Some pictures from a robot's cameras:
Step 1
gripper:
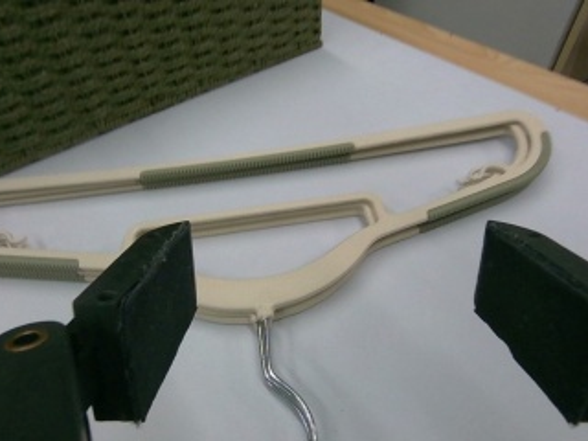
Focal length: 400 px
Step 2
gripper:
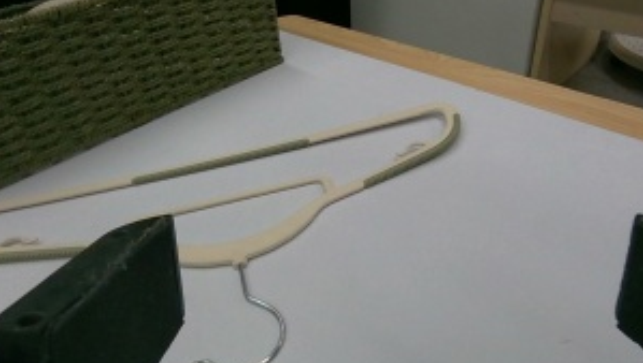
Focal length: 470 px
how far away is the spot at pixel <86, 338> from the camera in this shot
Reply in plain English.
It's roughly 6 cm from the lens.
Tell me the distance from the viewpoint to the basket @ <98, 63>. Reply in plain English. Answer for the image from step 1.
Approximately 30 cm.
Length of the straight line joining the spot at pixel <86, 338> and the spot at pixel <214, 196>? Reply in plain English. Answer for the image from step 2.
I'd say 31 cm.
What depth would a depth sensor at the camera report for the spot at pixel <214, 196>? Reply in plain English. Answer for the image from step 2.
Estimated at 37 cm.
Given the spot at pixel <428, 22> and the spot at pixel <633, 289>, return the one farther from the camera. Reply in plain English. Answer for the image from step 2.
The spot at pixel <428, 22> lies farther out.
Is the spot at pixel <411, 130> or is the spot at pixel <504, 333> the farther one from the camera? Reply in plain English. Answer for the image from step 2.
Looks like the spot at pixel <411, 130>.
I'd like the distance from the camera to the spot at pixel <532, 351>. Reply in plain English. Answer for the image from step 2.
It's about 23 cm away.
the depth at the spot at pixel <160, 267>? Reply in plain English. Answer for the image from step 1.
Roughly 8 cm from the viewpoint.
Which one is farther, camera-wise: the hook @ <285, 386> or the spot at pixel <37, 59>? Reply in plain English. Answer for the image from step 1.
My answer is the spot at pixel <37, 59>.
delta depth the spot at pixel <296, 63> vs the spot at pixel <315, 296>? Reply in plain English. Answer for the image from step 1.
Around 18 cm, I think.
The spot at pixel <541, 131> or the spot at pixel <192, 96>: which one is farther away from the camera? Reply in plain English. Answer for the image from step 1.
I think the spot at pixel <192, 96>.
